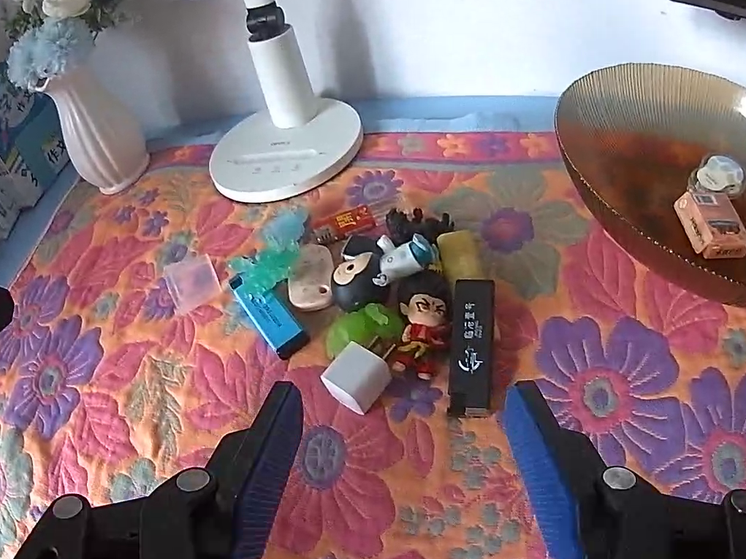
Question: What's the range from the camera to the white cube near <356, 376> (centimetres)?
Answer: 24 cm

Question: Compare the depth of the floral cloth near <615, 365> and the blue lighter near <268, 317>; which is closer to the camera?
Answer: the floral cloth

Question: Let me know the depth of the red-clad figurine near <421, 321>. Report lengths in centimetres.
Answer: 26 cm

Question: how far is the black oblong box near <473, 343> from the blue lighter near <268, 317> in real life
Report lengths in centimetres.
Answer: 13 cm

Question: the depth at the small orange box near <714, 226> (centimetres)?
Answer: 28 cm

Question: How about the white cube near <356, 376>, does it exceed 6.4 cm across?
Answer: no

